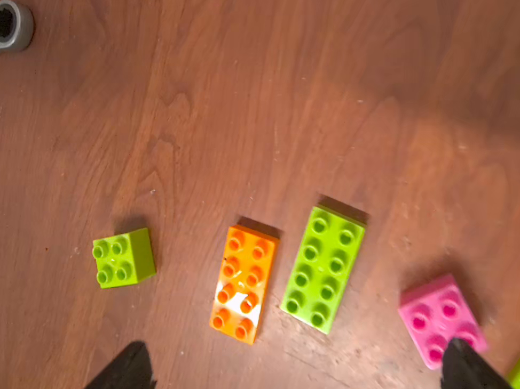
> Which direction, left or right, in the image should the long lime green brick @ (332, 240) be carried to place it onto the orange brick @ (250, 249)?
Left.
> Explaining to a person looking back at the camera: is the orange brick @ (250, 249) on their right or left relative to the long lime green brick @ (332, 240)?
Right.
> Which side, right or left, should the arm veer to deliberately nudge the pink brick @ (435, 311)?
Right.
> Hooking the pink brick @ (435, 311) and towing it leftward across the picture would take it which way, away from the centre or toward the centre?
Toward the centre.
